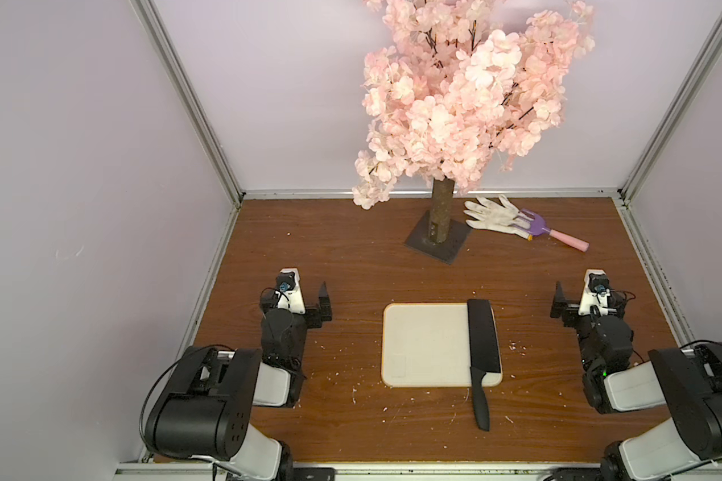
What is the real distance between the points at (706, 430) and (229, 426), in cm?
51.9
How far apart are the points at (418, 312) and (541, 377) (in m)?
0.304
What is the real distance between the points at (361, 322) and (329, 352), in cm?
10.0
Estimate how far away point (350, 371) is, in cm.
90.0
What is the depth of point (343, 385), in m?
0.884
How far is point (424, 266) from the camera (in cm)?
108.2
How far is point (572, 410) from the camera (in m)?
0.843
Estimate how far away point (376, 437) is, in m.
0.815
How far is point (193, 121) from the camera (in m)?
1.038
